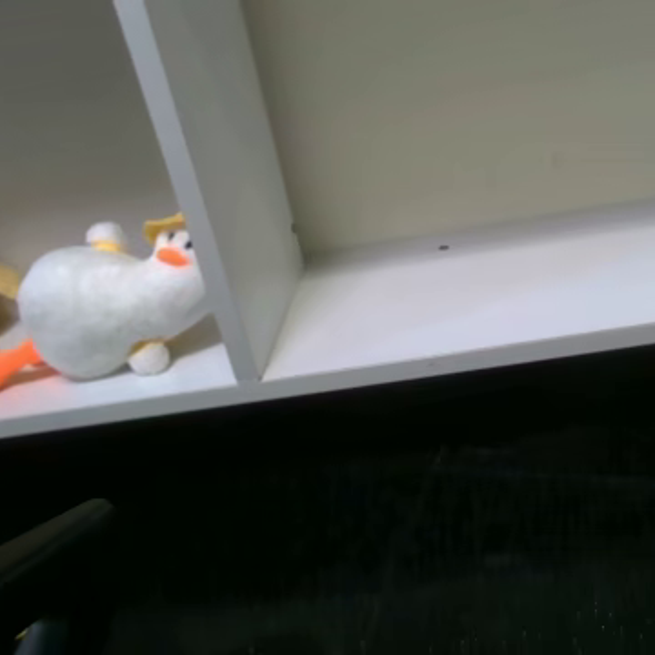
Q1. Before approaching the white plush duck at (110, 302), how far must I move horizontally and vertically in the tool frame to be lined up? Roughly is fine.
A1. left: 17 centimeters and down: 7 centimeters

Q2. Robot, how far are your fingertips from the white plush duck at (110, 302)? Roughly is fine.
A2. ~28 centimeters

